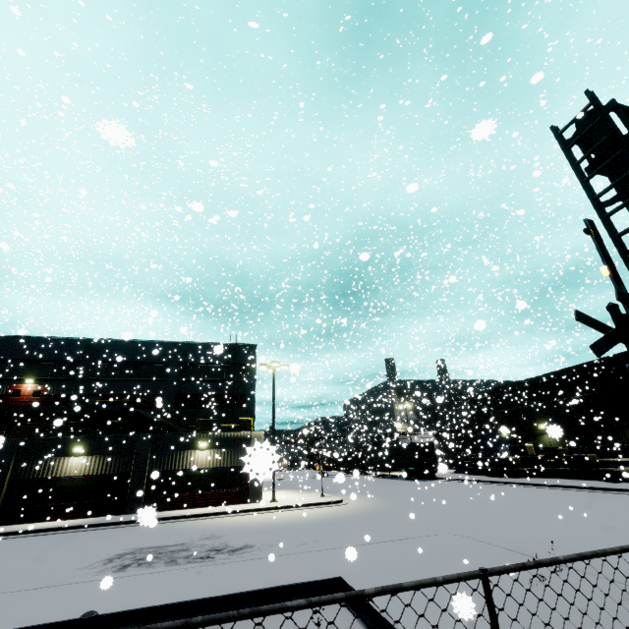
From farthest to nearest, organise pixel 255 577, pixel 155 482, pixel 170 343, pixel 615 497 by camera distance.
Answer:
pixel 170 343 > pixel 155 482 > pixel 615 497 > pixel 255 577

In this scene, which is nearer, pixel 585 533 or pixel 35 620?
pixel 35 620

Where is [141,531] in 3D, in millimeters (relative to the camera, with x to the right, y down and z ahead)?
(-8920, 11143, 16172)

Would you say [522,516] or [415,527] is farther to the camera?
[522,516]

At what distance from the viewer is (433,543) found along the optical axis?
9.99 metres

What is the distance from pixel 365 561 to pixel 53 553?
12.8 metres

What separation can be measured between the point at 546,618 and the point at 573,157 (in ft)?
28.7

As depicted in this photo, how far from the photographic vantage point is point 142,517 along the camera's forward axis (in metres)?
3.26

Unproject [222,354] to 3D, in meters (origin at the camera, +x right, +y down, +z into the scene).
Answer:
(-10.14, 4.39, 34.72)

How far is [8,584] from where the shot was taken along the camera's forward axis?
933cm

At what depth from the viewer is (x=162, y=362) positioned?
32812mm

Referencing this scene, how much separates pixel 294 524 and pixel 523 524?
1014 centimetres

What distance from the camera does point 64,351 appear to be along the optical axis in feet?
101

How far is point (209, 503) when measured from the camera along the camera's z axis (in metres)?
22.1

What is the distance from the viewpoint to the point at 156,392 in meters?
31.5

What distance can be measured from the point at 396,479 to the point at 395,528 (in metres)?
30.3

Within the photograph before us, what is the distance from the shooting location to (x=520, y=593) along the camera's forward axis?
621 centimetres

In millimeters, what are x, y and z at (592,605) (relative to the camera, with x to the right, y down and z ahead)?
(4911, 5154, 5562)

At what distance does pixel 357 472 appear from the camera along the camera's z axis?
27.5 feet

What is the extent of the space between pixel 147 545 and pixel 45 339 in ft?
90.1

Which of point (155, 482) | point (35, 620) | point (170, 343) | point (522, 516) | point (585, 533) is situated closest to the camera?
point (35, 620)

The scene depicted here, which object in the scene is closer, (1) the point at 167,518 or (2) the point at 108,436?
(1) the point at 167,518

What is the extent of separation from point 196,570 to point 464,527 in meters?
10.6
